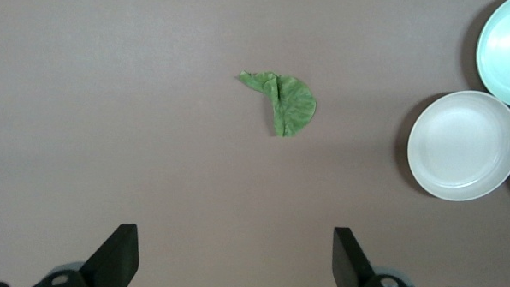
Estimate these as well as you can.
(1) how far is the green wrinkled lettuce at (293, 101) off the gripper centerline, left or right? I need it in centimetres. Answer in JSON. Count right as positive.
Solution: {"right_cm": 7.4}
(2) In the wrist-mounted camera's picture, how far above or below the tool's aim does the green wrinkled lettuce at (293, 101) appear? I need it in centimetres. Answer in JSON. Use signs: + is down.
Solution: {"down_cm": -5.5}
